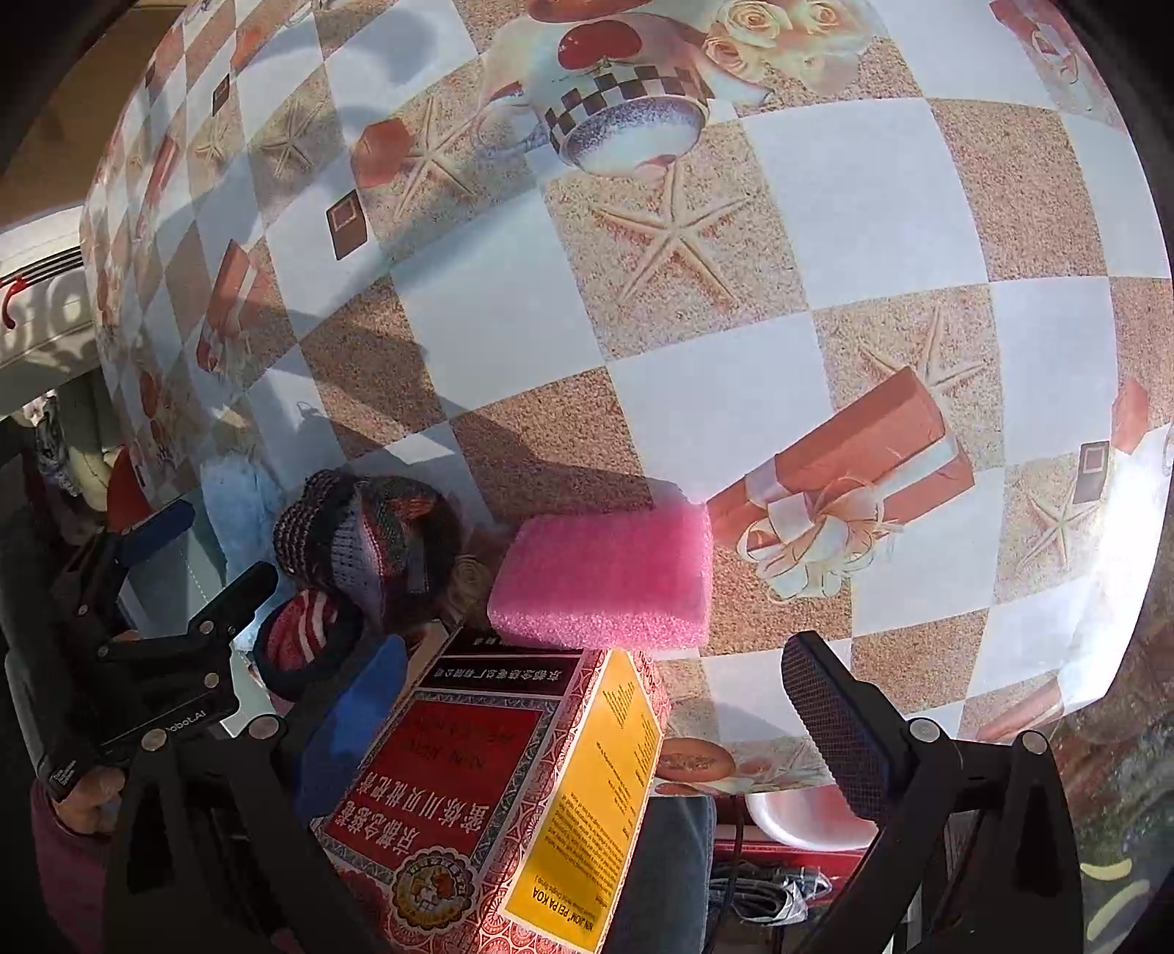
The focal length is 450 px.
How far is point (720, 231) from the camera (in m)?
0.110
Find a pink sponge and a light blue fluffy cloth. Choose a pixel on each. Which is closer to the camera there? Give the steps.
Pink sponge: at (605, 581), depth: about 13.6 cm
Light blue fluffy cloth: at (242, 498), depth: about 18.7 cm
Compare the depths: 13.6 < 18.7
Closer to the camera: pink sponge
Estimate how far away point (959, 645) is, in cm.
14.3
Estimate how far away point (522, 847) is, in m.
0.085
